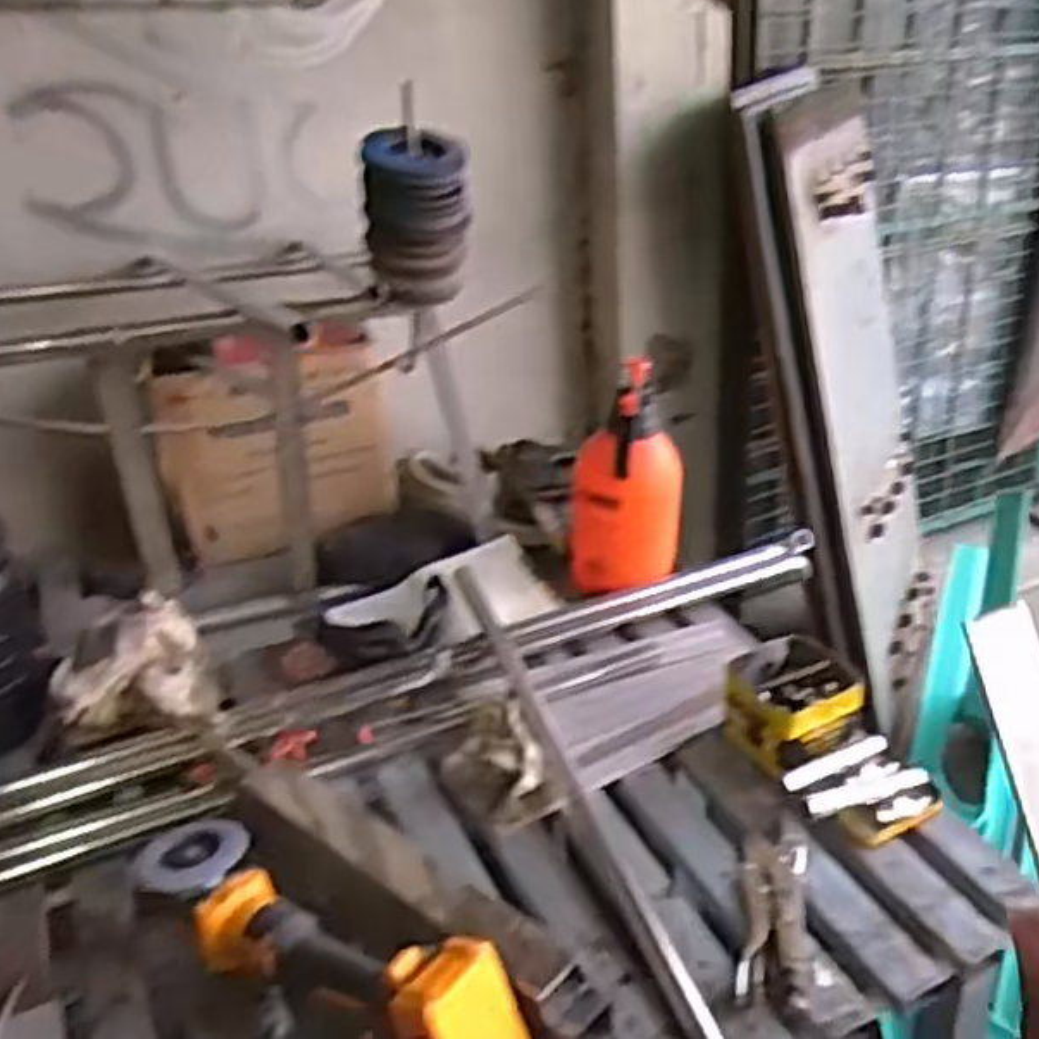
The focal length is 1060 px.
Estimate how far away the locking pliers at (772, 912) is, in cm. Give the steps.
Edges: (781, 811), (775, 1001)
Actual span across the line of sight ≈ 17.6 cm
Span in the image = √((781 − 775)² + (1001 − 811)²) = 190 px
Distance = focal length × actual span ÷ span in the image = 1060 × 17.6 ÷ 190 = 98.2 cm
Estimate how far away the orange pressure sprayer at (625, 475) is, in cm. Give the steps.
Edges: (635, 356), (621, 592)
Actual span across the line of sight ≈ 32.2 cm
Span in the image = √((635 − 621)² + (592 − 356)²) = 236 px
Distance = focal length × actual span ÷ span in the image = 1060 × 32.2 ÷ 236 = 144.6 cm
